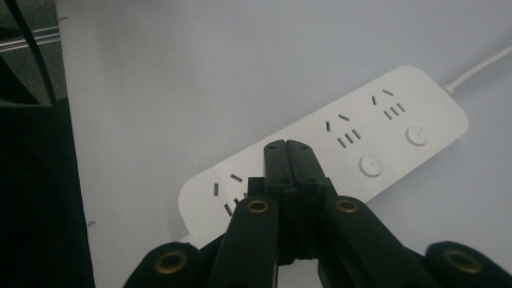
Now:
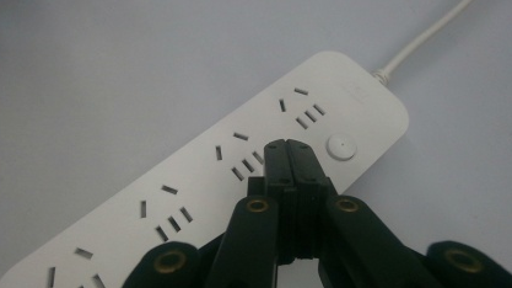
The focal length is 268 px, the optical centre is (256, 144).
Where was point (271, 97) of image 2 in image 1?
[366, 94]
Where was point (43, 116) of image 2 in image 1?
[180, 85]
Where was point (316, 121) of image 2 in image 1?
[398, 115]
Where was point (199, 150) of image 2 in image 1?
[313, 123]
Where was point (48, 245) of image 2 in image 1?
[211, 170]
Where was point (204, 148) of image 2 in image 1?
[317, 122]
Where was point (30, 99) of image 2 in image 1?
[170, 71]
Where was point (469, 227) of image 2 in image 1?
[505, 215]
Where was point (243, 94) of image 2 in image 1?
[332, 90]
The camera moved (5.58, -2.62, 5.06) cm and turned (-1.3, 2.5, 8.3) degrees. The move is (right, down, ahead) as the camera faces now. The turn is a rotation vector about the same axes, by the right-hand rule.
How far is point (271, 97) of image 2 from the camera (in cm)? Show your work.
Same point in image 1: (366, 94)
Lens distortion: small
Without the rotation = (366, 94) rotated by (1.3, -2.5, -8.3) degrees = (344, 74)
Shift in x = 344 - 271 = 73 px
Pixels from centre = 344 - 256 = 88 px
Depth = (focal length * move right - pixels from centre * move ahead) / shift = (268 * 5.58 - 88 * 5.06) / 73 = (1495.44 - 445.28) / 73 = 1050.16 / 73 = 14.4 cm
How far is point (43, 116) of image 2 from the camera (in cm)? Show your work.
Same point in image 1: (180, 85)
Lens distortion: small
Without the rotation = (180, 85) rotated by (1.3, -2.5, -8.3) degrees = (158, 90)
Shift in x = 158 - 43 = 115 px
Pixels from centre = 158 - 256 = -98 px
Depth = (focal length * move right - pixels from centre * move ahead) / shift = (268 * 5.58 - (-98) * 5.06) / 115 = (1495.44 - (-495.88)) / 115 = 1991.32 / 115 = 17.3 cm
